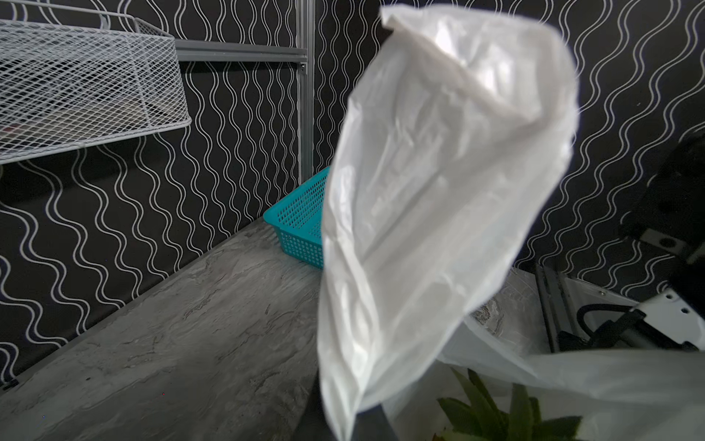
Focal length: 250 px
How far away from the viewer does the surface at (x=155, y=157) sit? 17.5 inches, roughly.
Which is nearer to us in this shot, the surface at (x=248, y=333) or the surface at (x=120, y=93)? The surface at (x=120, y=93).
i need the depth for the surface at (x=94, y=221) Depth: 15.3 inches.
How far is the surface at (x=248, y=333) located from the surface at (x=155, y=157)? It comes to 13.2 inches.
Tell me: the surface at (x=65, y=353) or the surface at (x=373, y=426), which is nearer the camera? I'd say the surface at (x=373, y=426).
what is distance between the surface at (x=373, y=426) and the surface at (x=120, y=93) Looks like 15.1 inches.
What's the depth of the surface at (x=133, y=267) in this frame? That's 17.9 inches.
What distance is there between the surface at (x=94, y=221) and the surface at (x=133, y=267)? Best guess: 4.2 inches.
